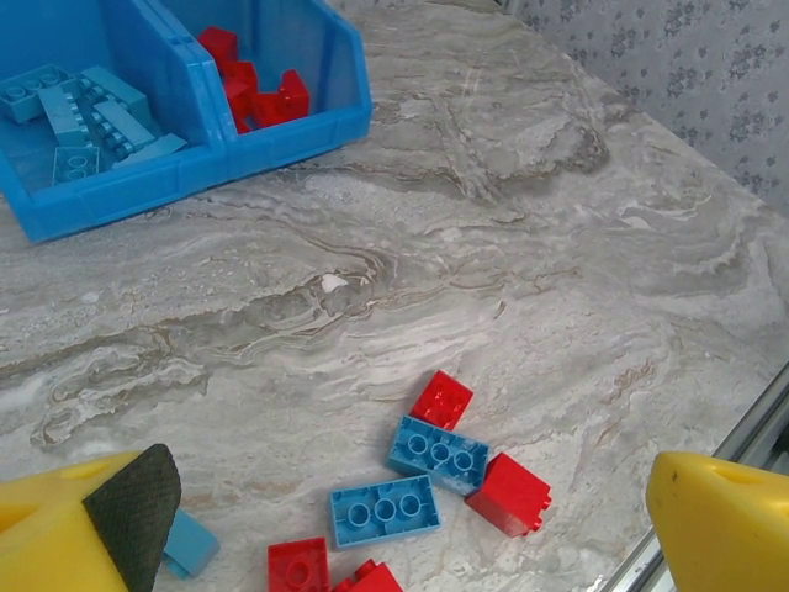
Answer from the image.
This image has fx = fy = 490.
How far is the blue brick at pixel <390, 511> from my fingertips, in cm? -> approximately 22.2 cm
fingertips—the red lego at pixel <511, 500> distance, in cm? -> approximately 23.7 cm
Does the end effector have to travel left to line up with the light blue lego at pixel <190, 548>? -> yep
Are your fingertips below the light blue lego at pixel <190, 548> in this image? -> nope
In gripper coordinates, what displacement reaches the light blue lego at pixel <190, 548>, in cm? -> left: 11.2 cm, down: 15.3 cm, forward: 9.8 cm
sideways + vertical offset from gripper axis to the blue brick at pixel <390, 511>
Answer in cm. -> left: 0.9 cm, down: 17.2 cm
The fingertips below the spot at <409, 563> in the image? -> nope
